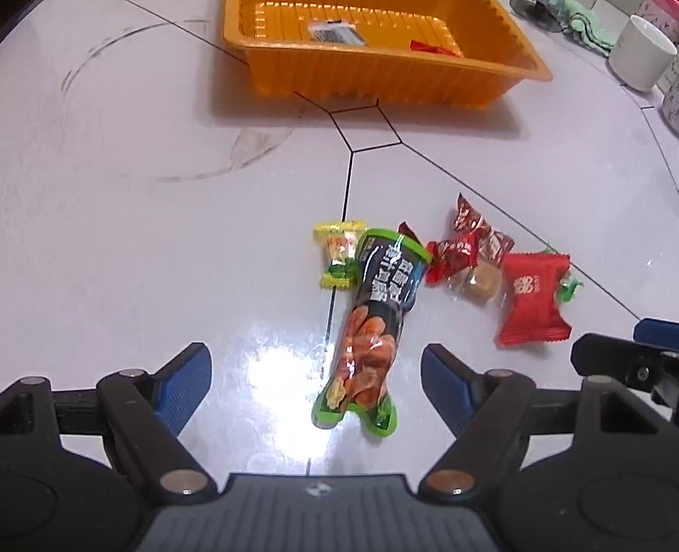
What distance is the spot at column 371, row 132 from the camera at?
~0.348 metres
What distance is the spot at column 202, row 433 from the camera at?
~0.222 metres
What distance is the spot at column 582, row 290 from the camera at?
~0.315 metres
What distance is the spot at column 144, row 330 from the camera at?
~0.242 metres
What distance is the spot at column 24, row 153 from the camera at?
~0.278 metres
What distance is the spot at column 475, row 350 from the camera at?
~0.276 metres
